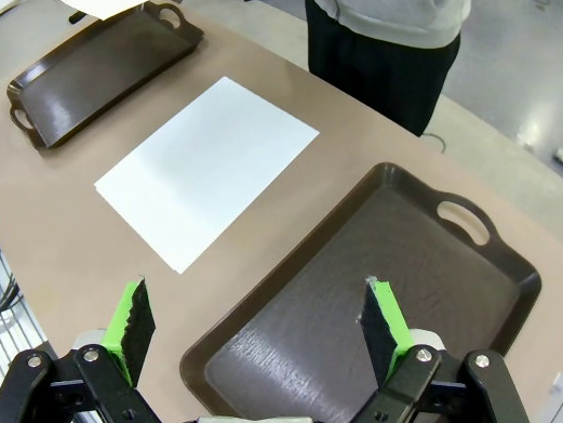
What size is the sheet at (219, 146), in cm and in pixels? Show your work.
Actual size ~ 29.4 cm
Edges: (136, 230), (266, 100)
Apparent size = sqrt((266 - 136)**2 + (230 - 100)**2) = 184 px
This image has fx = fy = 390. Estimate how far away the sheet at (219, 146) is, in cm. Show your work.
Distance from the camera = focal length * actual size / apparent size = 390 * 29.4 / 184 = 62.3 cm
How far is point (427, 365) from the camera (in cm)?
8.4
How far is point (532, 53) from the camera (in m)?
1.945
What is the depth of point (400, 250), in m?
0.475
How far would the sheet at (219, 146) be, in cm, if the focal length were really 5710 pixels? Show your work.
Distance from the camera = focal length * actual size / apparent size = 5710 * 29.4 / 184 = 912.4 cm
